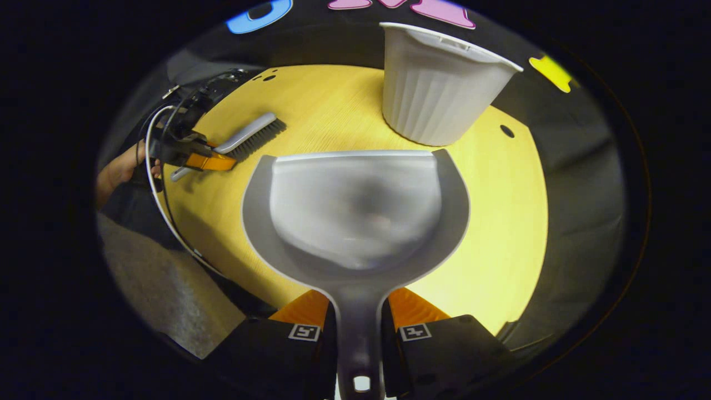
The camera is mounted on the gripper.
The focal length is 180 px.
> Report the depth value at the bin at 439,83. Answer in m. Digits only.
0.154
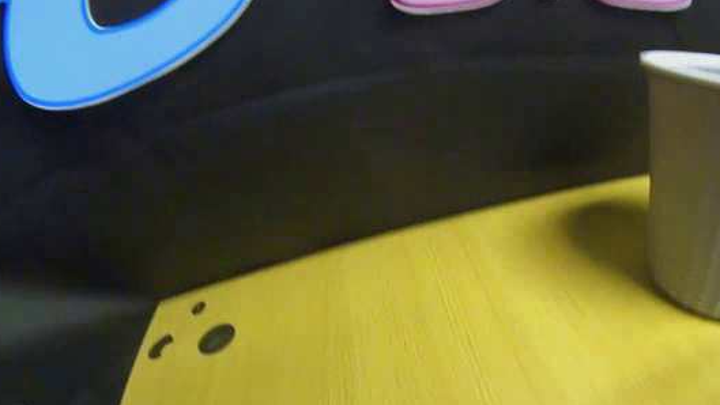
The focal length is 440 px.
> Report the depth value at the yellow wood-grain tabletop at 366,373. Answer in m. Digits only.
0.356
